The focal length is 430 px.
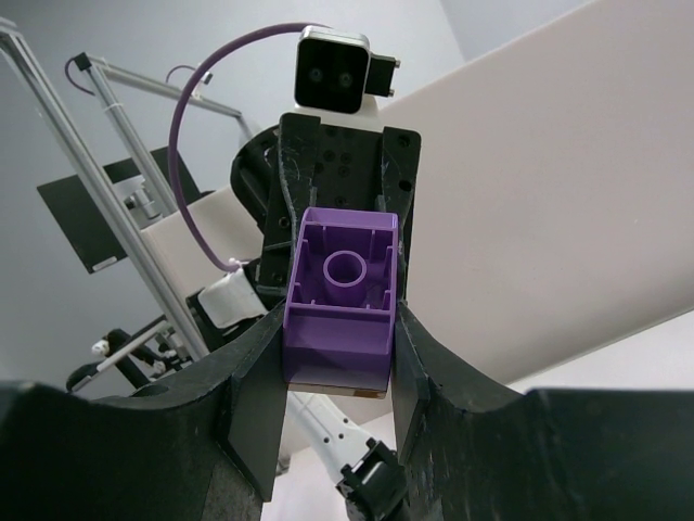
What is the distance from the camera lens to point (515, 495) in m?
0.04

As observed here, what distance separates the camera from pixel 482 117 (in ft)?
2.41

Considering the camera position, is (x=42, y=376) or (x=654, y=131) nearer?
(x=654, y=131)

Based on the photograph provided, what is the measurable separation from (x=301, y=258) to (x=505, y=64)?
2.354 feet

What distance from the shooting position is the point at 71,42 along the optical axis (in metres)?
1.99

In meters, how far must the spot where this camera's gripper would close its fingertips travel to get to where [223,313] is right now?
0.42

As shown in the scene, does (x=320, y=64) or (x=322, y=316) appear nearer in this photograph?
(x=322, y=316)

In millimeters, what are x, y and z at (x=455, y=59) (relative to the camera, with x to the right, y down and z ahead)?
(479, -953, 2036)

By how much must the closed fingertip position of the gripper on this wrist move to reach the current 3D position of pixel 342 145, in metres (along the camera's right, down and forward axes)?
(-0.002, -0.083, 0.096)

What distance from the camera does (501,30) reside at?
1745 millimetres

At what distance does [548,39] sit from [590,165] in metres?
0.23

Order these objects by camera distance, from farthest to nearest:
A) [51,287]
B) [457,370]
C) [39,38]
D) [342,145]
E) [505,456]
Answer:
[51,287] → [39,38] → [342,145] → [457,370] → [505,456]

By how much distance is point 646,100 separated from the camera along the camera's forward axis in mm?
725

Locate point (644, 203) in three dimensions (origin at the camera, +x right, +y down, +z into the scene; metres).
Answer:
(0.522, -0.098, 0.762)

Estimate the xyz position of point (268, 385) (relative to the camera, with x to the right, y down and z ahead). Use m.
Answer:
(-0.022, 0.032, 0.105)

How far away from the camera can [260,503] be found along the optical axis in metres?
0.10

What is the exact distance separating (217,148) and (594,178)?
5.764 feet

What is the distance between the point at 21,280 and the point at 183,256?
2058 millimetres

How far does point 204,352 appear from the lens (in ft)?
2.54

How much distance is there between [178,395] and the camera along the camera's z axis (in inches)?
2.75

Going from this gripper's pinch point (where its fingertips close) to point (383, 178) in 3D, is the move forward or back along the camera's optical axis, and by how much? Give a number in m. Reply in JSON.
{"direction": "forward", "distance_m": 0.079}

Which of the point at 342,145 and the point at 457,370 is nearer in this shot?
the point at 457,370

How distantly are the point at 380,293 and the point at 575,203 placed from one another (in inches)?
29.24

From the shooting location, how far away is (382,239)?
0.458 feet

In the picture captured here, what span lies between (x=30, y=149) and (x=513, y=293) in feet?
7.83

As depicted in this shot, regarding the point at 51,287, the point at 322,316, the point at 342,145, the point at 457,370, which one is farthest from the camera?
the point at 51,287

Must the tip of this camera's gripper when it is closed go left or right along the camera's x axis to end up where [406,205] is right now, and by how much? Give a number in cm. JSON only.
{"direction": "right", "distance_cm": 3.1}
